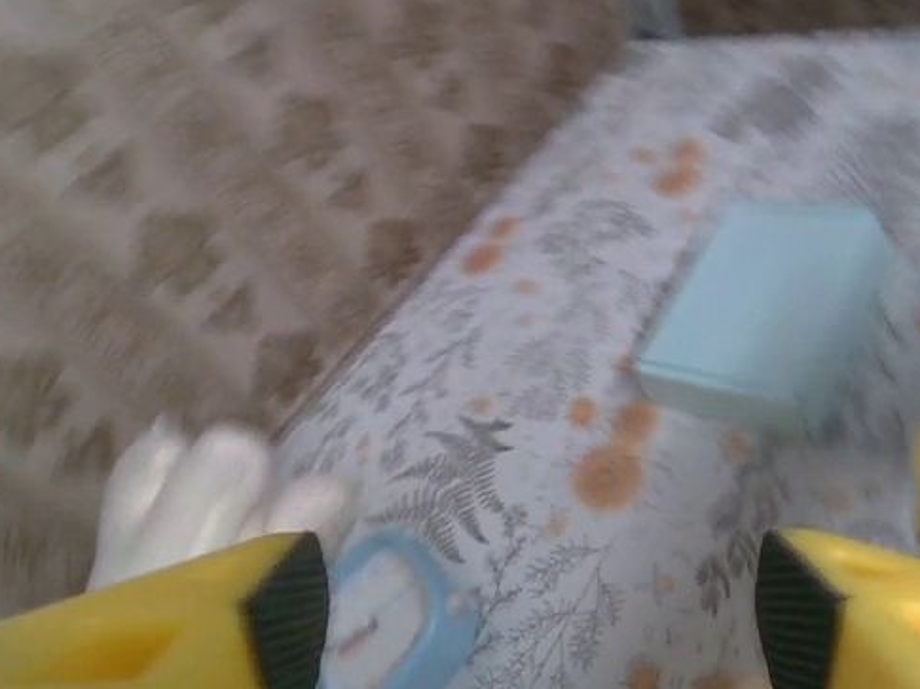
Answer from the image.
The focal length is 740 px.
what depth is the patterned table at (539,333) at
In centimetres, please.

It's 56.4cm away.

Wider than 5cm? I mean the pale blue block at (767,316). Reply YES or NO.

YES

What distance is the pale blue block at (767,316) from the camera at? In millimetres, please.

Its depth is about 434mm.

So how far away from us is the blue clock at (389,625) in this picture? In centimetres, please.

It's roughly 39.9cm from the lens.

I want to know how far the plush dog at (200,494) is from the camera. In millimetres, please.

Roughly 398mm.

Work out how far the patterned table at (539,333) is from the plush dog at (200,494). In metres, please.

Estimated: 0.262m.

